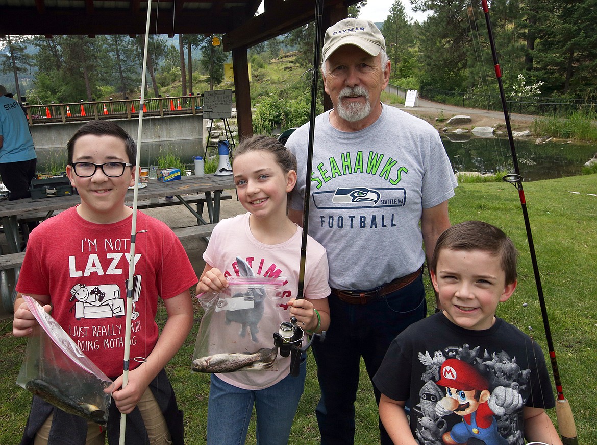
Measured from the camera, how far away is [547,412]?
275 cm

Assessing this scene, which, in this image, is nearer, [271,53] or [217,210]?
[217,210]

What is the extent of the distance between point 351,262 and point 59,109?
30046 millimetres

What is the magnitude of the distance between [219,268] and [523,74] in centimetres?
2489

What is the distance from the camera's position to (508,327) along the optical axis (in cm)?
140

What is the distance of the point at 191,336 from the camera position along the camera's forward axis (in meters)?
3.78

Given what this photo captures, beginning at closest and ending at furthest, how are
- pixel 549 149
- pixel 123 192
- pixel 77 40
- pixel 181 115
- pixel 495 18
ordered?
pixel 123 192 → pixel 495 18 → pixel 549 149 → pixel 181 115 → pixel 77 40

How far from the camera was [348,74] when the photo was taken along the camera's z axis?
5.83 feet

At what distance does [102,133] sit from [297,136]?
755mm

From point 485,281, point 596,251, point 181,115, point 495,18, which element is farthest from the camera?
point 181,115

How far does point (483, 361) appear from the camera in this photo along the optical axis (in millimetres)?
1346

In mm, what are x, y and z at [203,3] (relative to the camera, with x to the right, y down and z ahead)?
(-1363, -3136, 6617)

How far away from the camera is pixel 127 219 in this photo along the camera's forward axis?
1634 millimetres

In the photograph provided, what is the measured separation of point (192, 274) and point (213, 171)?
863cm

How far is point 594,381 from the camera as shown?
10.2ft

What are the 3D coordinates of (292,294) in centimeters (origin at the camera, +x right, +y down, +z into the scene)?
(-2, 26, 166)

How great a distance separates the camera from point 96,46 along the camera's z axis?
4347 centimetres

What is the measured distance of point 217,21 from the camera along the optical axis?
23.9ft

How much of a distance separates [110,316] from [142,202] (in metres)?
5.36

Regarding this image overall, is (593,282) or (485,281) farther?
(593,282)

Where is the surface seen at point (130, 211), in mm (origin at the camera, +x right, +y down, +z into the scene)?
(-617, -41, 1700)

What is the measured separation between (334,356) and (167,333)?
72 cm

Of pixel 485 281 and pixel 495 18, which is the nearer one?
pixel 485 281
